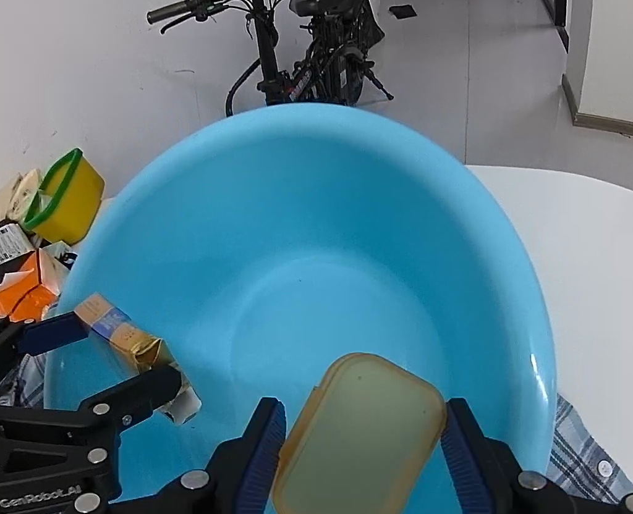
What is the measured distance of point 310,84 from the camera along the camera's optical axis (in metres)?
1.102

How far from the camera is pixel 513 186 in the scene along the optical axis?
0.311m

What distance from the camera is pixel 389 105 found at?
1583mm

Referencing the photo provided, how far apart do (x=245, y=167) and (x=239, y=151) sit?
1.2 centimetres

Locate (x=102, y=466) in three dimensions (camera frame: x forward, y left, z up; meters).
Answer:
(0.098, 0.074, -0.065)

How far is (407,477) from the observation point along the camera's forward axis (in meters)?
0.097

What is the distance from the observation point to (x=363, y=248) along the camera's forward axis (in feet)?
0.833

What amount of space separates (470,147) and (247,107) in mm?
872

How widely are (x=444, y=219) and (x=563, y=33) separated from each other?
2.370 meters

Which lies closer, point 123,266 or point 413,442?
point 413,442

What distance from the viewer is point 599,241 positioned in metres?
0.255

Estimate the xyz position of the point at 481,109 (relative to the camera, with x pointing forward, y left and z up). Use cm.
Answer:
(140.3, -66.6, 64.1)

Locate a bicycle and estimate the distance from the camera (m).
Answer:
(311, 50), 1.127 m

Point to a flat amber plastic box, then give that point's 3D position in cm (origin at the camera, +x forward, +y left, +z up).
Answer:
(361, 452), at (10.2, -1.3, -5.8)

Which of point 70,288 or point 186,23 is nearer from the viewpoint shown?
point 70,288

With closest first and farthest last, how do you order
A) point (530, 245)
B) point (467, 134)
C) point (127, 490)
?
point (127, 490), point (530, 245), point (467, 134)

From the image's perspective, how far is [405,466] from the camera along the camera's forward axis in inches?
3.86

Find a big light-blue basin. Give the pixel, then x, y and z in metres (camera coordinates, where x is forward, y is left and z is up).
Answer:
(299,242), at (0.281, 0.013, 0.011)

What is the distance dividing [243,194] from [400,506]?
0.688 ft

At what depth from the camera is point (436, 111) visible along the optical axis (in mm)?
1471
